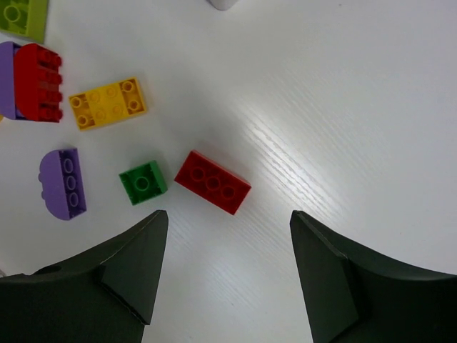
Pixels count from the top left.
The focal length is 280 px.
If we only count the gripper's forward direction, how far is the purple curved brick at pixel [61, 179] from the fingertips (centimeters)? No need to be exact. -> Something like 8 centimeters.
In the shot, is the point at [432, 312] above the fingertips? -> No.
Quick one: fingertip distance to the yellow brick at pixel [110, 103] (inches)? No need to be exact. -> The yellow brick at pixel [110, 103] is 7 inches away.
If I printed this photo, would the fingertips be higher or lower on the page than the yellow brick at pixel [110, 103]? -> The fingertips are lower in the photo.
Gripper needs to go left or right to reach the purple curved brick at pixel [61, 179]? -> Left!
